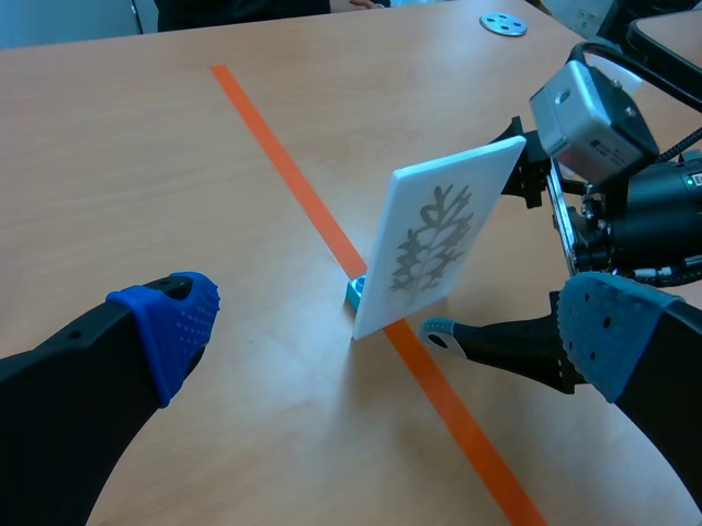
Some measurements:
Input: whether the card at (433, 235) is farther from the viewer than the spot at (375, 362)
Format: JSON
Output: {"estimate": false}
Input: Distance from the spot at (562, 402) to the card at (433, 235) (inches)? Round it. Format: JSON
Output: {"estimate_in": 7}
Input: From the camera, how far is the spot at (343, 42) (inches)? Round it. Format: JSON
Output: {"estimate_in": 22}
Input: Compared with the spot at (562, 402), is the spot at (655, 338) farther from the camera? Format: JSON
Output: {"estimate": false}
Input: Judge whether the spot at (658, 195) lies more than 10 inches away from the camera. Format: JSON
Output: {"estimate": false}
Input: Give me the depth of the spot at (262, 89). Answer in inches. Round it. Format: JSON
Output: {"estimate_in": 19}
